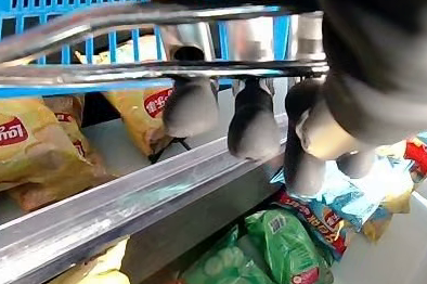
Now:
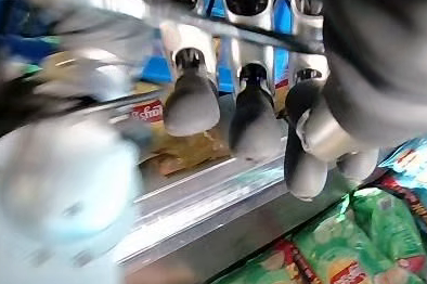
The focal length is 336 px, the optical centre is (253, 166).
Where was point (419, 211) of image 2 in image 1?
[314, 223]
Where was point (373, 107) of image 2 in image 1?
on the gripper
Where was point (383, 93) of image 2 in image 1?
on the gripper
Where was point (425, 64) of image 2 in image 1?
on the gripper
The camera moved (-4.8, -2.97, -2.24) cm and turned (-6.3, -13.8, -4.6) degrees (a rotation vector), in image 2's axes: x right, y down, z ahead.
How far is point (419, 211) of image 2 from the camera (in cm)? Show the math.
Same point in image 1: (314, 223)
Lens distortion: small
Corrected for the turn = (314, 223) rotated by (6.3, 13.8, 4.6) degrees = (398, 197)
Shift in x = 398 − 419 = -21 px
Pixels from centre = 398 − 253 = 145 px
Depth = (focal length × move right − pixels from centre × move ahead) / shift = (336 × (-4.8) − 145 × (-2.24)) / (-21) = (-1612.8 − (-324.8)) / (-21) = -1288 / (-21) = 61.3 cm
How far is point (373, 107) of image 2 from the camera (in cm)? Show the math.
Same point in image 1: it moves with the camera, so can't triangulate
Depth ≈ 6.9 cm
